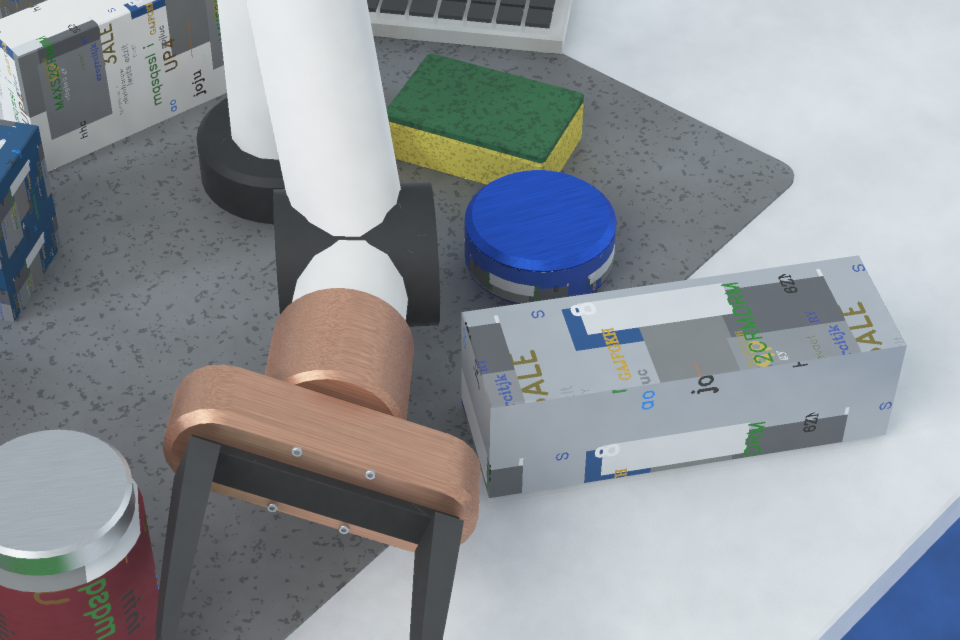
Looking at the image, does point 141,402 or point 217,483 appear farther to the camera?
point 141,402

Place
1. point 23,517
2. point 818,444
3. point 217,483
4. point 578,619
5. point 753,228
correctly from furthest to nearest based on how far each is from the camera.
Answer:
point 753,228
point 818,444
point 578,619
point 217,483
point 23,517

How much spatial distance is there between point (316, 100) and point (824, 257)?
0.333 metres

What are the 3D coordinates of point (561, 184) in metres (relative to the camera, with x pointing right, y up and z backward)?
(0.046, 0.077, -1.073)

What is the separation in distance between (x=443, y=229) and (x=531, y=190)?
0.061 meters

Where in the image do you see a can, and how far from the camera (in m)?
[539, 236], 1.041 m

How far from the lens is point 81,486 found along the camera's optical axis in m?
0.782

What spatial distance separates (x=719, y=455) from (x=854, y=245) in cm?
19.5

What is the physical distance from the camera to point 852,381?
3.109 ft

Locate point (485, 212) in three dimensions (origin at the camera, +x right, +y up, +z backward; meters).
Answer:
(0.003, 0.060, -1.055)

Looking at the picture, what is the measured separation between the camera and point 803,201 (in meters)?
1.122

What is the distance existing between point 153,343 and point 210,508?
0.408ft

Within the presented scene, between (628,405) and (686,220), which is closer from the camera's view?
(628,405)

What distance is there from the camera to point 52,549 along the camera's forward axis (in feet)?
2.487

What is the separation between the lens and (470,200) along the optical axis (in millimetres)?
1069

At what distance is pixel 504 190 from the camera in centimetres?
106.9

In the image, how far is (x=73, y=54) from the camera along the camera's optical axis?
1.093 meters

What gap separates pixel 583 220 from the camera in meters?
1.051
